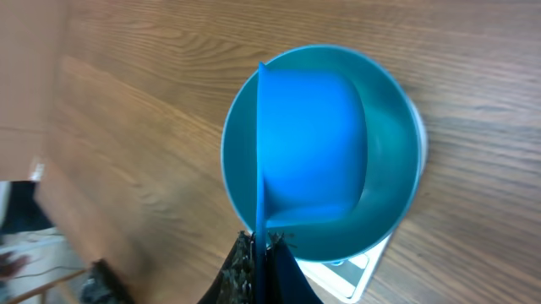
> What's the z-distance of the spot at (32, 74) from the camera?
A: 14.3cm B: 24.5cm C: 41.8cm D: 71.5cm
D
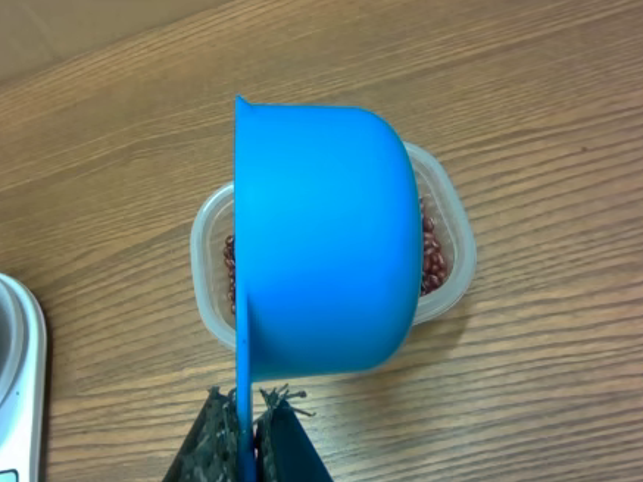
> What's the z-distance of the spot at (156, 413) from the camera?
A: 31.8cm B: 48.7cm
A
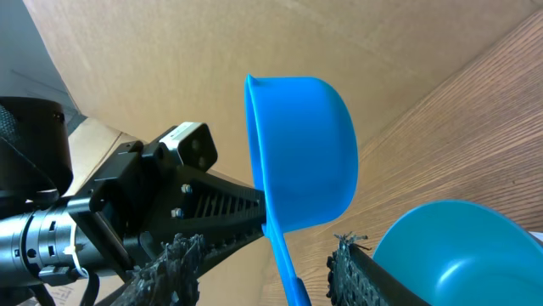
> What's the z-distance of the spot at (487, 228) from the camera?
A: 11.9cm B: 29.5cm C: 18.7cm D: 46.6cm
C
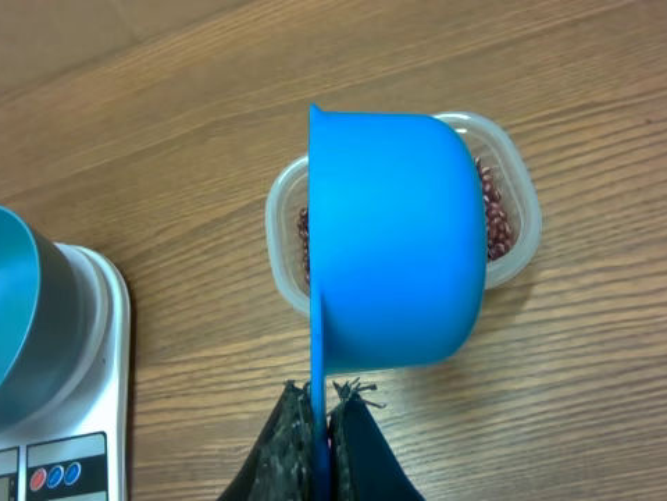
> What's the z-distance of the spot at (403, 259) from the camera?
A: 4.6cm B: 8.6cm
B
